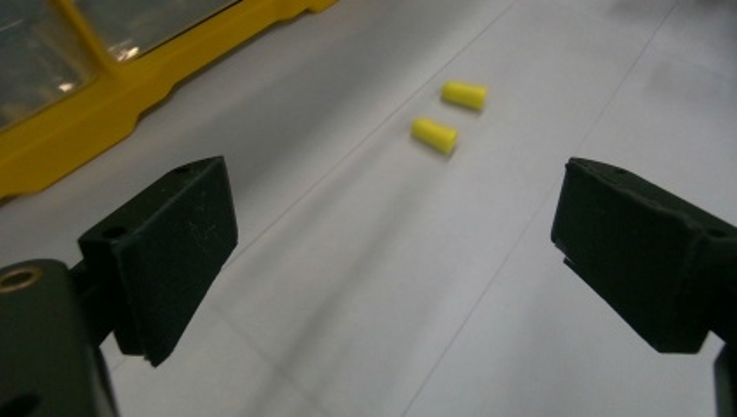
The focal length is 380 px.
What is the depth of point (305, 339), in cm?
14.8
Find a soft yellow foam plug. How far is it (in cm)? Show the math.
Location: (438, 134)
Edge pixels: (413, 123), (455, 144)
Span in pixels = sqrt((455 - 413)^2 + (144 - 123)^2) = 47 px
True span: about 2.5 cm
Distance = focal length * true span / span in pixels = 380 * 2.5 / 47 = 20.2 cm
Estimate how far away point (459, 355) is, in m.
0.148
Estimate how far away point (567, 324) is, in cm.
15.8
